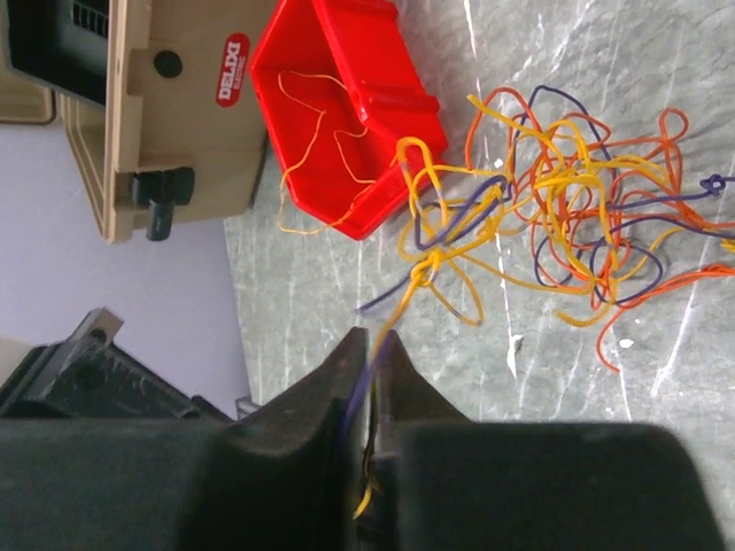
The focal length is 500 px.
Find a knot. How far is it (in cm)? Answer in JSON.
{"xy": [712, 184], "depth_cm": 24.3}
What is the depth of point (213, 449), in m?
0.03
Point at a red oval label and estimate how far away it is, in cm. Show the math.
Position in the image: (238, 43)
Edge pixels: (226, 107), (240, 33)
Apparent size = sqrt((240 - 226)^2 + (107 - 33)^2) = 75 px
Physical size ≈ 7.6 cm
Depth = focal length * physical size / apparent size = 500 * 7.6 / 75 = 50.7 cm
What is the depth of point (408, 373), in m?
0.10
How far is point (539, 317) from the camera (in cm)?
33.6
